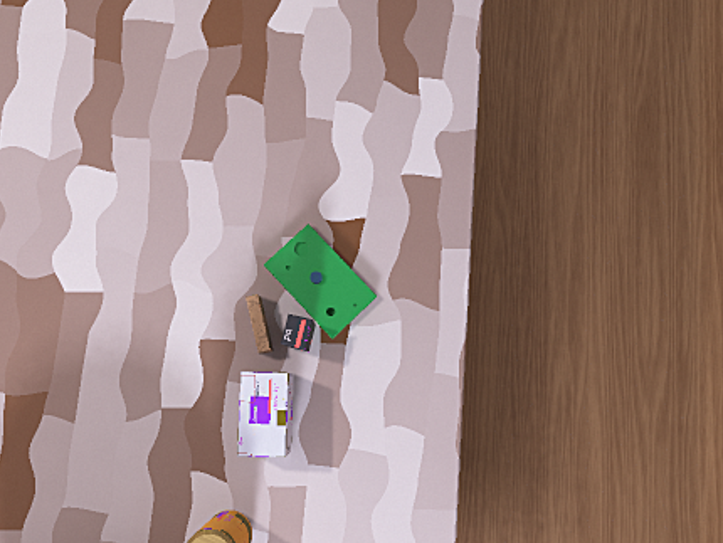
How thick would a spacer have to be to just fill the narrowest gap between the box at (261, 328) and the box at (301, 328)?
1.6 cm.
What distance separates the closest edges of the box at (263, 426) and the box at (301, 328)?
2.9 cm.
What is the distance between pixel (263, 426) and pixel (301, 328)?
11.1 cm.
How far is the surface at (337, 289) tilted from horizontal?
0 deg.
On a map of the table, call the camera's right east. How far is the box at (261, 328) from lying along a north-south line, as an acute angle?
17 deg.
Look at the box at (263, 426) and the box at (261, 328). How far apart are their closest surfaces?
2.2 cm.
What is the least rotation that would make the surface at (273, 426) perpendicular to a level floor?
90 deg.
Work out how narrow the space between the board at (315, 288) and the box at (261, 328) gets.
2.8 cm.
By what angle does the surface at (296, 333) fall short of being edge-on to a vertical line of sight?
89 deg.
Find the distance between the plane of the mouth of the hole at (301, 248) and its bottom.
0.5 cm.
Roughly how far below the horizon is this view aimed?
82 deg.
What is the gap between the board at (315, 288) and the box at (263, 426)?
6.0 cm.
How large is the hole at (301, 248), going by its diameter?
1.8 cm.
